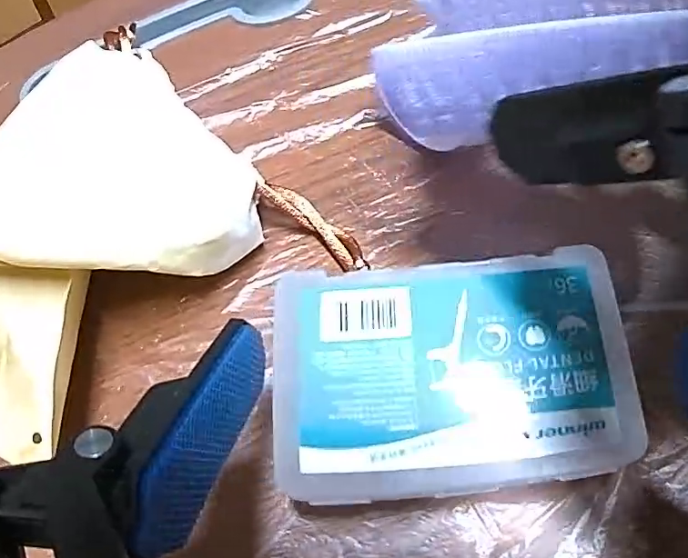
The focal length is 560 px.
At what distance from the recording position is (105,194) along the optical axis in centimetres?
14.4

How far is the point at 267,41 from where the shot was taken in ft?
0.73

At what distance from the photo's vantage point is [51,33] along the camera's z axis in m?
0.27

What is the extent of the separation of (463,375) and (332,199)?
0.09 meters

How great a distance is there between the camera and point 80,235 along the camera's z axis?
13.2 cm

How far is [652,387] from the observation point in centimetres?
13.1

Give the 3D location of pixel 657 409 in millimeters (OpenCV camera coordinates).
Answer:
(80, 37, 128)

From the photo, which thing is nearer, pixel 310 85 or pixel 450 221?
pixel 450 221

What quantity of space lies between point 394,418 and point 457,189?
0.10 m

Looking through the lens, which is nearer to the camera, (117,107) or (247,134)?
(117,107)

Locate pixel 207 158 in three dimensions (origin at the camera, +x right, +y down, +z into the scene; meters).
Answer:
(-0.041, -0.034, 0.158)

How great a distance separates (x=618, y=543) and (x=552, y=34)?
118 millimetres

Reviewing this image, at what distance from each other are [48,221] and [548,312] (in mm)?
123

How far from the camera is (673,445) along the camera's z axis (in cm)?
12.2

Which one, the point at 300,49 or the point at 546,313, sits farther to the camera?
the point at 300,49

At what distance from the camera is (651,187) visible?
15.9 cm

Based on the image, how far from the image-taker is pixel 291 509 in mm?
134

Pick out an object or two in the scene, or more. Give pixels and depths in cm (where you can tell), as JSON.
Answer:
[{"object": "teal label", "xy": [461, 378], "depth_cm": 10.0}, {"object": "brown cord", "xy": [306, 214]}]
